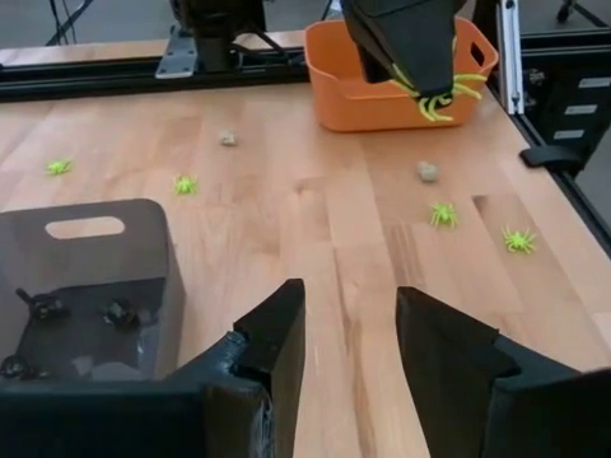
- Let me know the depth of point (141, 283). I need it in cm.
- 34.2 cm from the camera.
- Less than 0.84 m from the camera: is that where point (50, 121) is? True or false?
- true
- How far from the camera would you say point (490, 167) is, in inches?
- I'd say 17.1 in.
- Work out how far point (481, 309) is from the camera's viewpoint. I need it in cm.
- The depth is 31.6 cm.
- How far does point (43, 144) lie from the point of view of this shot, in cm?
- It's 49.6 cm away.
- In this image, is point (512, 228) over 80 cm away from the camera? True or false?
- false
